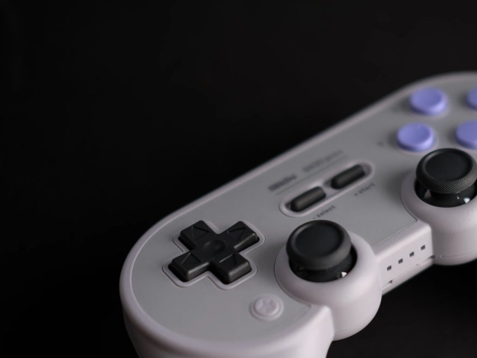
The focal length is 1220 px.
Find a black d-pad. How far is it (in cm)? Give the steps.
Location: (214, 252)
Edge pixels: (170, 262), (258, 240)
Size in the image = √((258 − 170)² + (262 − 240)²) = 91 px
Actual size ≈ 2.4 cm
Depth = focal length × actual size / size in the image = 1220 × 2.4 / 91 = 32.2 cm
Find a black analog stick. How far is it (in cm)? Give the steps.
Location: (320, 252)
Edge pixels: (286, 244), (356, 258)
Size in the image = √((356 − 286)² + (258 − 244)²) = 71 px
Actual size ≈ 1.9 cm
Depth = focal length × actual size / size in the image = 1220 × 1.9 / 71 = 32.6 cm
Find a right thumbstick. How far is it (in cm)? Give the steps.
Location: (447, 178)
Edge pixels: (416, 181), (476, 174)
Size in the image = √((476 − 416)² + (181 − 174)²) = 60 px
Actual size ≈ 1.6 cm
Depth = focal length × actual size / size in the image = 1220 × 1.6 / 60 = 32.5 cm
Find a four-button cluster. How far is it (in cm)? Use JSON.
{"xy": [462, 130], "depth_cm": 35.8}
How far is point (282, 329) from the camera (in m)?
0.311
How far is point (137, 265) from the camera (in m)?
0.329
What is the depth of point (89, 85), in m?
0.448
